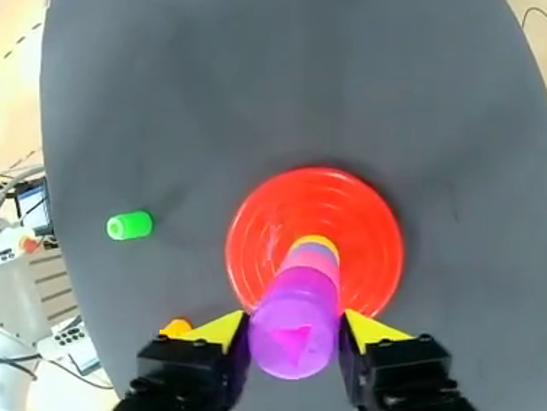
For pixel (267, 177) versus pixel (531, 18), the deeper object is pixel (531, 18).
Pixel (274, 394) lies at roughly 30.9 cm from the camera.
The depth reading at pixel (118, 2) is 33.6 cm.
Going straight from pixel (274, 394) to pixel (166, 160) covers 29.3 cm.
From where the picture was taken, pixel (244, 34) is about 30.3 cm away.
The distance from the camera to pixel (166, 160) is 32.4 cm.
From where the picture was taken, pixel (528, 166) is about 24.7 cm away.
